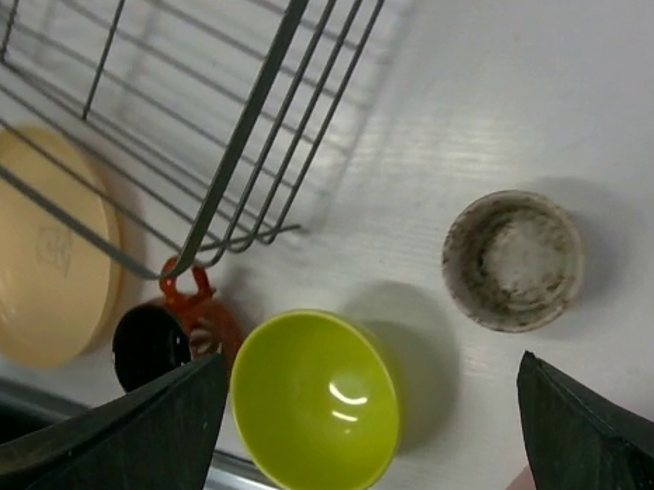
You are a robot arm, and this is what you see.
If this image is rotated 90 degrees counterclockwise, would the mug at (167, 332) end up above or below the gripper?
Below.
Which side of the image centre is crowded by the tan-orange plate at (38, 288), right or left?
Left.
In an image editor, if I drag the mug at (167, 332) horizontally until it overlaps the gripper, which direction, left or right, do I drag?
Right.
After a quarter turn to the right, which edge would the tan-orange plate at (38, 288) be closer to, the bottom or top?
Top.
